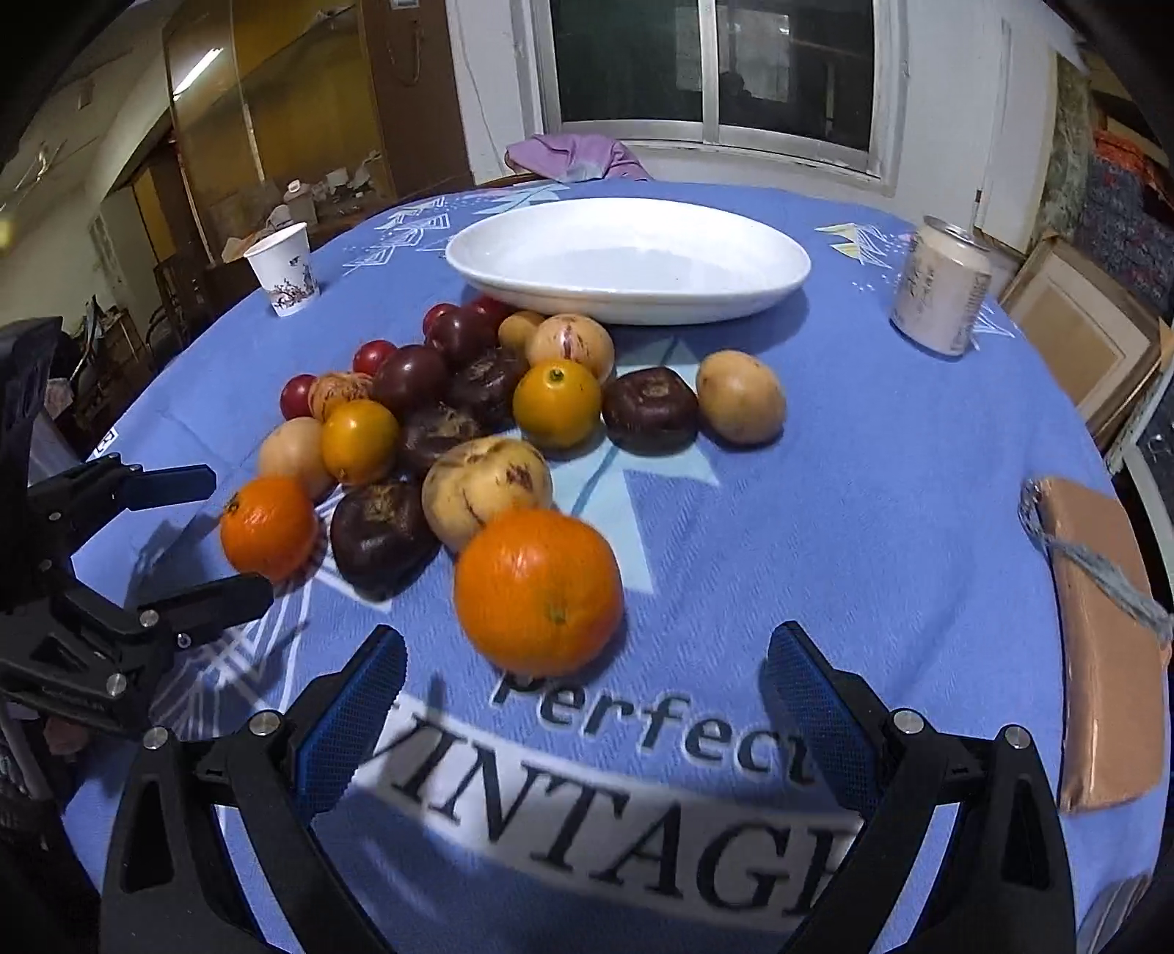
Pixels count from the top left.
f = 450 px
To move the dark round fruit at [650, 409] onto the spot of the paper cup by the shortest path, which way does it go in the image, right or left?
(A) left
(B) right
A
Counting pixel columns from the left edge, does the orange fruit at [536, 584] sit in a higher-numbered column than the paper cup?
(A) no
(B) yes
B
